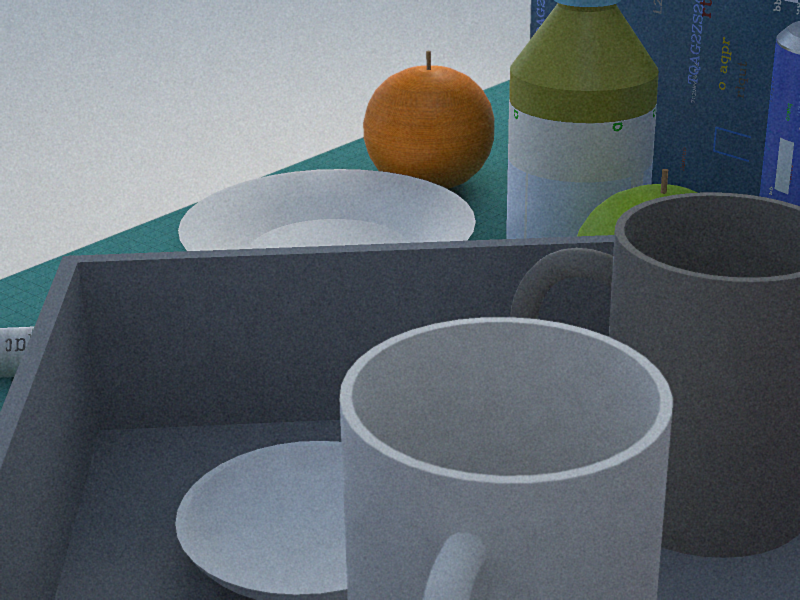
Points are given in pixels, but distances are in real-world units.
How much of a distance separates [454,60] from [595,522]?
9.722 feet

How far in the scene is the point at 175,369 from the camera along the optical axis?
0.52m

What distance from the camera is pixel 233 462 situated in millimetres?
476

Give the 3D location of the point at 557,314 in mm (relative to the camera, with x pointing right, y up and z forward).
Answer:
(60, -6, 523)

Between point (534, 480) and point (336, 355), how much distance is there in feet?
0.72

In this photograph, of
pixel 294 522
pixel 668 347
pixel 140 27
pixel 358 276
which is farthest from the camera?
pixel 140 27

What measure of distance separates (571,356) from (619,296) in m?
0.07

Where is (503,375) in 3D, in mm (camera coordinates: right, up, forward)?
(30, -22, 392)

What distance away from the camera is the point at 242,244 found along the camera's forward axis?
68.8cm

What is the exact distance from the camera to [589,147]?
0.60 metres

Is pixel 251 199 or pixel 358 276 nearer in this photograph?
pixel 358 276

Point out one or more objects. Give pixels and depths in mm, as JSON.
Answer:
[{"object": "mug", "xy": [709, 356], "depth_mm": 422}]

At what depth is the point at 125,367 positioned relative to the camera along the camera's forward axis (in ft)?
1.71

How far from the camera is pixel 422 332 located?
37.9 centimetres

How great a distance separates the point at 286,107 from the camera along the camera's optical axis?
9.566ft

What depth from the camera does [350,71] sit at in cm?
315.0

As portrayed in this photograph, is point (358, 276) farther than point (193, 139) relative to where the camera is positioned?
No

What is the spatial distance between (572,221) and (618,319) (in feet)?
0.57
